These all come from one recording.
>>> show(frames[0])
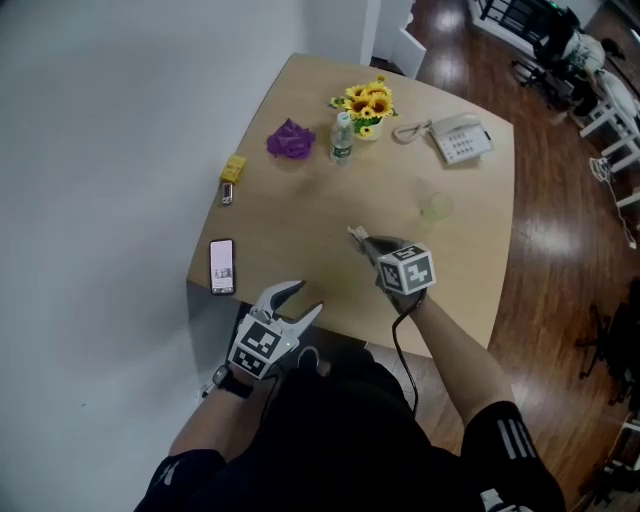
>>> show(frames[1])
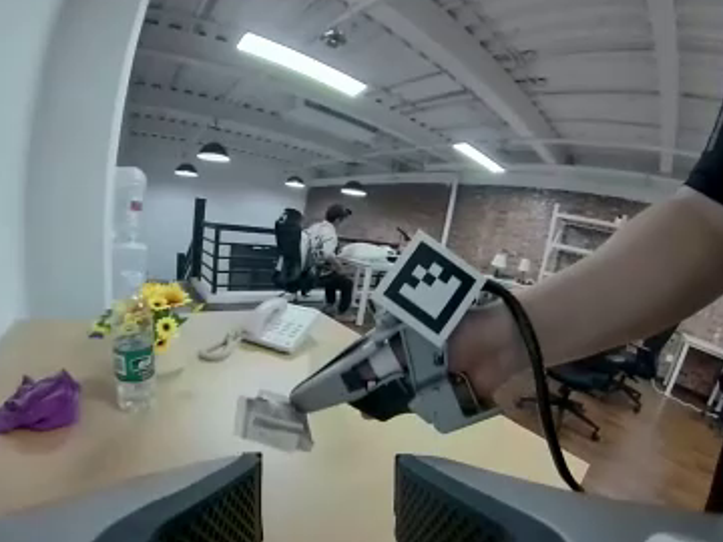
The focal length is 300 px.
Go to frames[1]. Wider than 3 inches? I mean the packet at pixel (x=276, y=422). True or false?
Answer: false
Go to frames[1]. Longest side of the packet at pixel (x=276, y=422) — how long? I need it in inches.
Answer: 2.6
